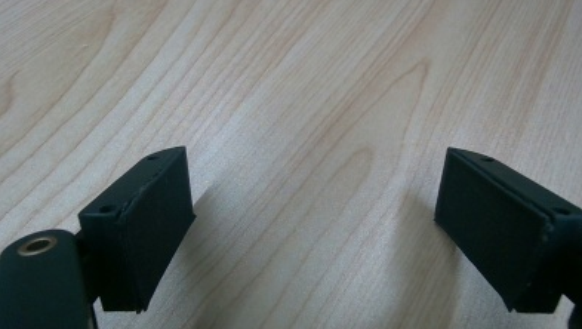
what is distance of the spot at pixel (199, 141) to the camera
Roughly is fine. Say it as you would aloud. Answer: eleven centimetres
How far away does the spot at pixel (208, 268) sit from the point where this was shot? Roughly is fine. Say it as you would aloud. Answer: nine centimetres
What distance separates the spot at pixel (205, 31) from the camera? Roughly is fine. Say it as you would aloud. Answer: fourteen centimetres
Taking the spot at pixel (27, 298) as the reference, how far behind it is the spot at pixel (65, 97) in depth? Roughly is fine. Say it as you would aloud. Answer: eight centimetres
